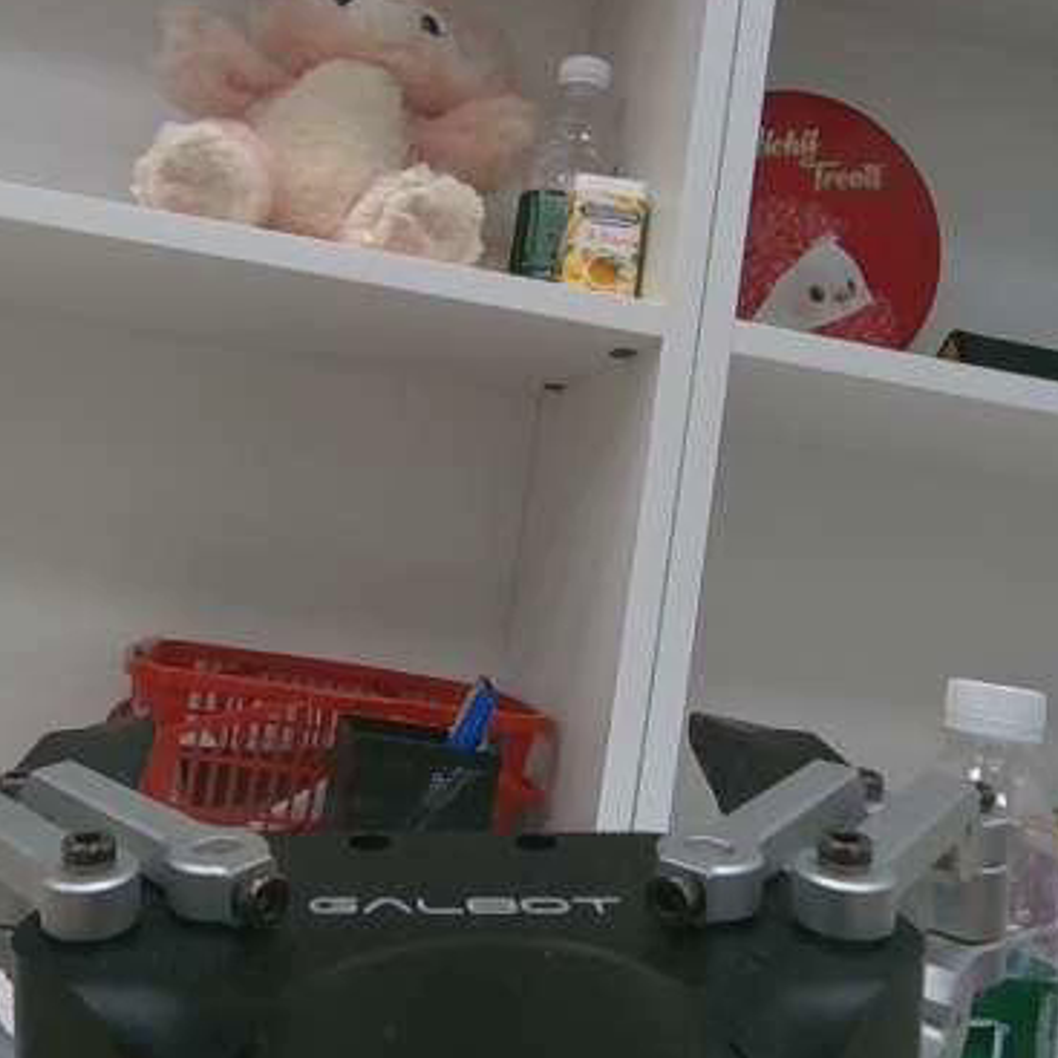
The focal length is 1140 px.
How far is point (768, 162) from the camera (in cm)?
78.2
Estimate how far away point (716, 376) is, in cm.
59.5
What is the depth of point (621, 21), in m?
0.772
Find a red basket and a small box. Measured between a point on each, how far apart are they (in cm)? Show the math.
Red basket: pixel (246, 719), depth: about 60.1 cm
Small box: pixel (609, 209), depth: about 63.8 cm
Offset across the image: about 34.5 cm
Depth offset = 63.8 - 60.1 = 3.7 cm
Distance = sqrt(offset across the image^2 + depth offset^2) = sqrt(34.5^2 + 3.7^2) = 34.7 cm
